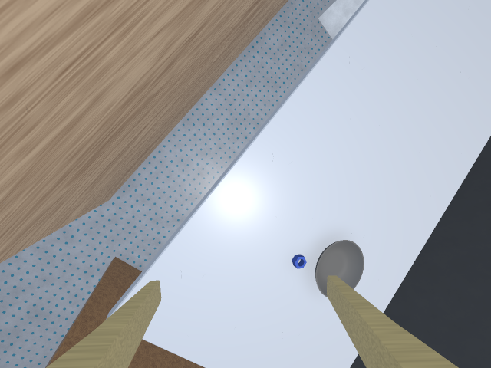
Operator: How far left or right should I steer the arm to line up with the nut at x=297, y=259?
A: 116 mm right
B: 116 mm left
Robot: A: 116 mm right
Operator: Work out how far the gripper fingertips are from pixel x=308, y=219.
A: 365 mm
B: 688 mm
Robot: A: 365 mm
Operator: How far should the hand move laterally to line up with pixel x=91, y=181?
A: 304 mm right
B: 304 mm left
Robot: B: 304 mm left
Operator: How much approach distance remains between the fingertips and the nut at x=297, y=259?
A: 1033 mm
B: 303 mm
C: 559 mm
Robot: B: 303 mm
